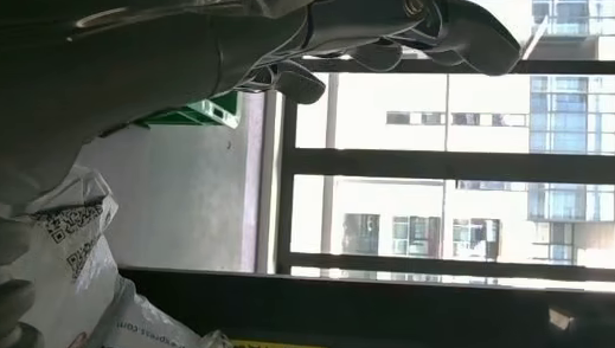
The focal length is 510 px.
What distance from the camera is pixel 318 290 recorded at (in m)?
0.461

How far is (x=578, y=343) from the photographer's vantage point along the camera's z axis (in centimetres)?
38.8

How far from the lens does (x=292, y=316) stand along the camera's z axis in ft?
1.522

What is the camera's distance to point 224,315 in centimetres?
48.3

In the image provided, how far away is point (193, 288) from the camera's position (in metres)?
0.496

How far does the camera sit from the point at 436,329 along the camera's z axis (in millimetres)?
424

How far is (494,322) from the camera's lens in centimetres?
41.1

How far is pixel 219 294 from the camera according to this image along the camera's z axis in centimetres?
48.8

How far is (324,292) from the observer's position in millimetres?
458
